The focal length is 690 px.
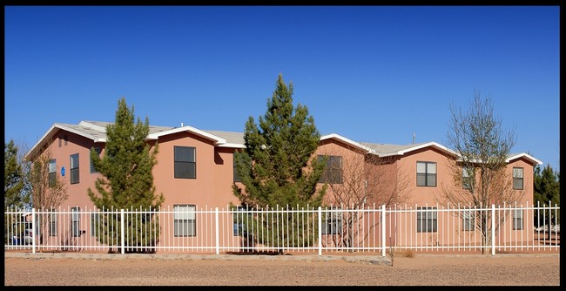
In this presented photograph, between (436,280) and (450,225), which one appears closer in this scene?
(436,280)

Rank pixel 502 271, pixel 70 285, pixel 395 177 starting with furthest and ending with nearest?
1. pixel 395 177
2. pixel 502 271
3. pixel 70 285

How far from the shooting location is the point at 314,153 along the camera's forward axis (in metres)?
25.1

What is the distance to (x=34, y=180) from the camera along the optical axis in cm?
2767

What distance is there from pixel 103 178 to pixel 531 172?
2269cm

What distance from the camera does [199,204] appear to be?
87.7 ft

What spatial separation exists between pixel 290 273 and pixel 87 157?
532 inches

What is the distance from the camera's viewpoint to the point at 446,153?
32.2m

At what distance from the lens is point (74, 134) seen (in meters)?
27.3

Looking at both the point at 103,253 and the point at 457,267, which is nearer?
the point at 457,267

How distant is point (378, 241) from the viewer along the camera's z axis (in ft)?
99.1

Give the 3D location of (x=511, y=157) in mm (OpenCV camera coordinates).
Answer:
(11275, 580, 33938)

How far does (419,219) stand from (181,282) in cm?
1969

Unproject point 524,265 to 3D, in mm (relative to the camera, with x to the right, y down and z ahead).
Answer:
(5916, 2931, 16844)

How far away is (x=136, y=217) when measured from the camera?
1975 cm

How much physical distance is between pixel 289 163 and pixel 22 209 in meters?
13.6

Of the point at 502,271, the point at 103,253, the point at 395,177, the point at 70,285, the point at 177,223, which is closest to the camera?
the point at 70,285

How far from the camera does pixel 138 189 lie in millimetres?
22312

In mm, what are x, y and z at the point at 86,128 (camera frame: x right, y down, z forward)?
(-8067, -698, 28266)

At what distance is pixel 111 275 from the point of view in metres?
14.9

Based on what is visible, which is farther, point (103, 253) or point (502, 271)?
point (103, 253)

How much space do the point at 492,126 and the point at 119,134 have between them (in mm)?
12176

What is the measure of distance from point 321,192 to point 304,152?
4.95 feet
